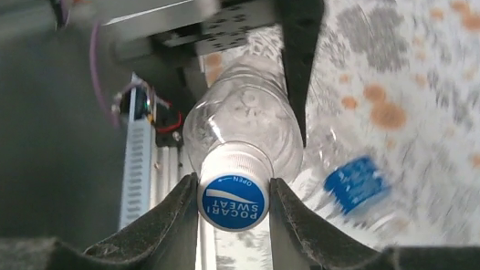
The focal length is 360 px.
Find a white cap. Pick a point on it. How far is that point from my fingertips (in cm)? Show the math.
Where the fingertips would meet: at (235, 184), depth ~ 14.9 cm
White cap: at (236, 171), depth ~ 13.5 cm
Ahead = object depth - fingertip depth = 13.5 - 14.9 = -1.4 cm
Right of the fingertips ~ 0.1 cm
Down from the fingertips ~ -0.7 cm
Distance = sqrt(ahead**2 + right**2 + down**2) = sqrt((-1.4)**2 + 0.1**2 + (-0.7)**2) = 1.6 cm
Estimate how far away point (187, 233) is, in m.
0.097
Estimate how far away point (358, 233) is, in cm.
42.2
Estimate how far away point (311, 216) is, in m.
0.099
